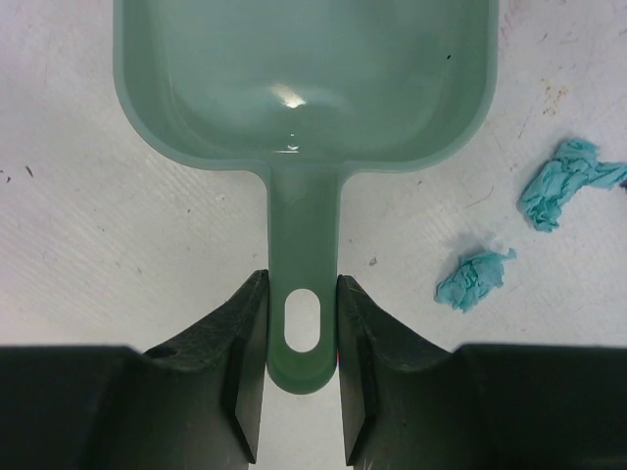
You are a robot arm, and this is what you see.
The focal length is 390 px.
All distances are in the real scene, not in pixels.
The direct distance between the spot at pixel [589, 321] and the spot at pixel [312, 352] works out to 22.5 centimetres.
Measured from the camera, the spot at pixel [312, 352] is 13.7 centimetres away.
Behind the spot at pixel [306, 122], at a greater camera distance, sits the spot at pixel [549, 153], by 3.3 centimetres.
The spot at pixel [92, 134] is at a depth of 18.4 centimetres.
The spot at pixel [282, 182] has a depth from the camera of 13.3 centimetres.
In this image, the depth of the spot at pixel [151, 214] is roughly 20.2 centimetres.
The vector from the spot at pixel [282, 182] to the spot at pixel [92, 134] has a length of 11.2 centimetres.
